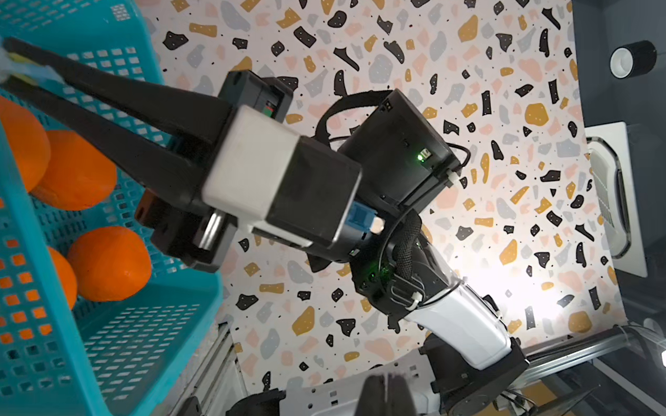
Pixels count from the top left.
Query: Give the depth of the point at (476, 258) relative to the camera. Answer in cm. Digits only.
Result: 76.2
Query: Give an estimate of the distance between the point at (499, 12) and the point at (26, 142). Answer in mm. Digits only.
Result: 787
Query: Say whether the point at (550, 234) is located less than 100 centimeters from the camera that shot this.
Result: Yes
